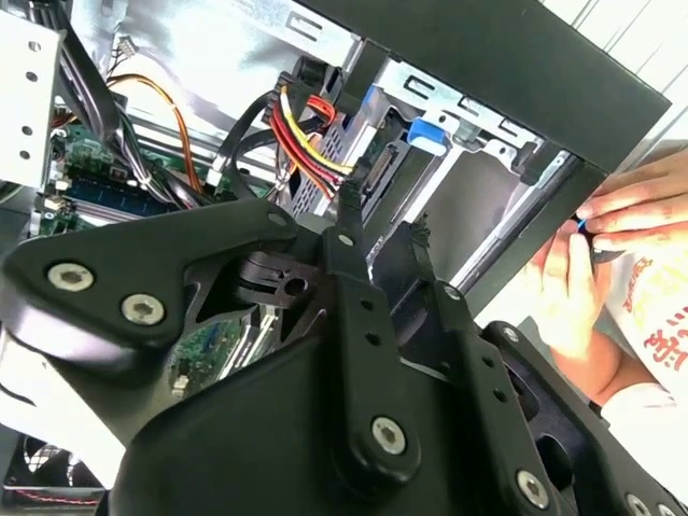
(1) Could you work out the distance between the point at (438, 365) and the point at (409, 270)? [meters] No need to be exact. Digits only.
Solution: 0.04
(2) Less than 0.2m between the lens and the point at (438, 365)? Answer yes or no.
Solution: yes
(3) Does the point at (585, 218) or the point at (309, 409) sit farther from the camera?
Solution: point at (585, 218)
